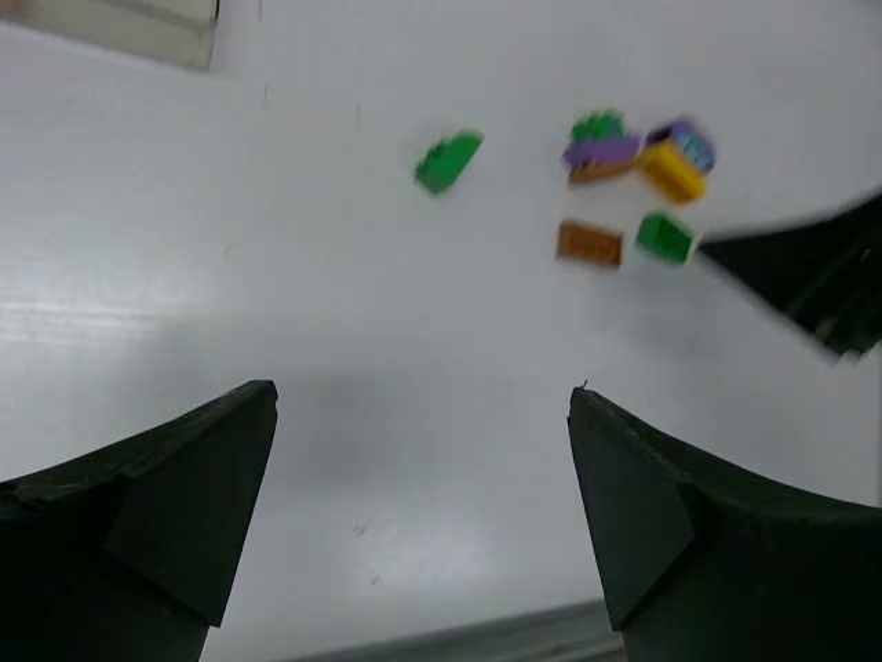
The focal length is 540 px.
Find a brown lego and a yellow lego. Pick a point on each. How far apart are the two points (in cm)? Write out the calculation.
Brown lego: pixel (583, 242), depth ≈ 46.4 cm
Yellow lego: pixel (666, 168), depth ≈ 48.5 cm
Difference across the image ≈ 10.7 cm
Depth difference = 48.5 - 46.4 = 2.1 cm
Straight-line distance = √(difference across the image² + depth difference²) = √(10.7² + 2.1²) = 10.9 cm
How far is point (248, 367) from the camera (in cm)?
35.1
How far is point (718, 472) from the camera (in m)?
0.085
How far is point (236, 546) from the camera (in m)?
0.124
